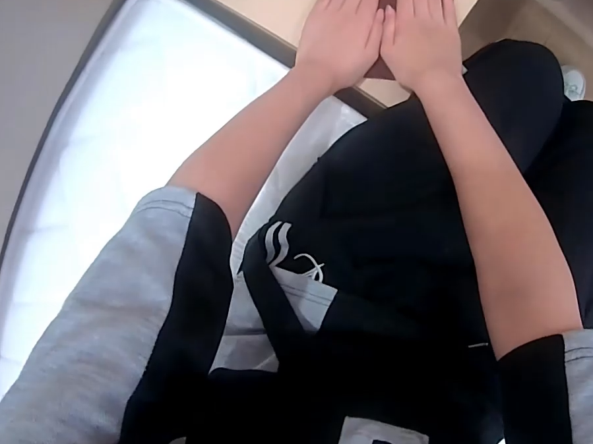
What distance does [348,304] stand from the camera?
0.35 m

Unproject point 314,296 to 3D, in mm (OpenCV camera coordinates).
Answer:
(15, 67, 358)

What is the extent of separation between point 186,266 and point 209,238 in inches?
1.16

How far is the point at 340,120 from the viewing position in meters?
0.45

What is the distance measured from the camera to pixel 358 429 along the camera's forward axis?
0.714 feet

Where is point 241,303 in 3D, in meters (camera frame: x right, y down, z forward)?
(-0.055, 0.080, 0.393)

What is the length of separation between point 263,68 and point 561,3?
32.74 inches

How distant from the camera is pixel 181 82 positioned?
1.516 feet

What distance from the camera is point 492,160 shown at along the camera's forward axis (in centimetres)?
27.1

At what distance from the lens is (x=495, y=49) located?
1.257 feet

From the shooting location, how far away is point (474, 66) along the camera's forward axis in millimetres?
396

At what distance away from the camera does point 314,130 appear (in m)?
0.46

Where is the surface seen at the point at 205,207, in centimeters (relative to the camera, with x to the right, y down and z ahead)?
(-5.7, -0.9, 24.8)

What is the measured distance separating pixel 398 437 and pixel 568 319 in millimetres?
127

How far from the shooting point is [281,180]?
468 mm
